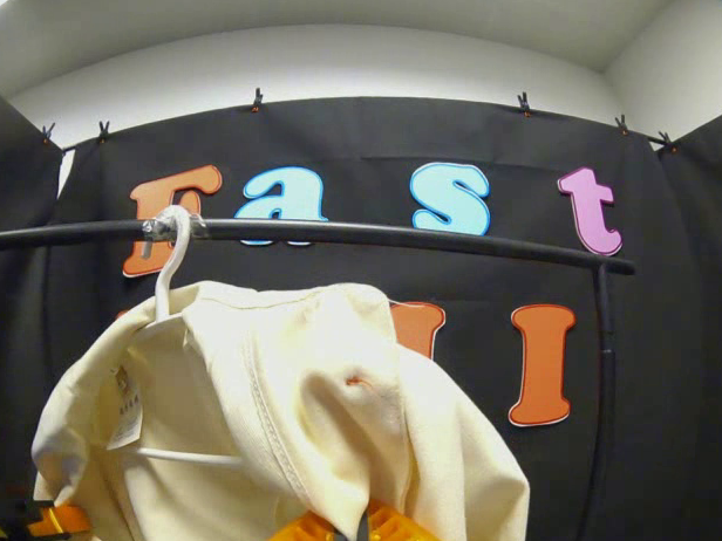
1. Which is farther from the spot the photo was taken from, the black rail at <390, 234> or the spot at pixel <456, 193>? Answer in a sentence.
Comparing how far the black rail at <390, 234> and the spot at pixel <456, 193> are from the camera, the farther is the spot at pixel <456, 193>.
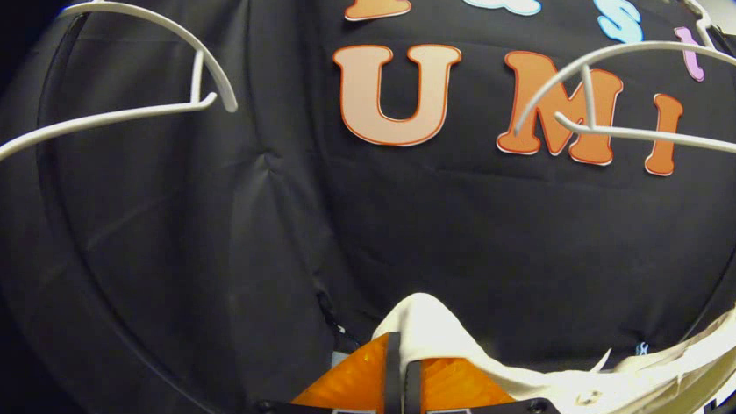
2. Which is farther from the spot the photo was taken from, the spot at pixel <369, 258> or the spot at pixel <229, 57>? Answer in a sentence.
Comparing how far the spot at pixel <369, 258> and the spot at pixel <229, 57> are from the camera, the farther is the spot at pixel <369, 258>.
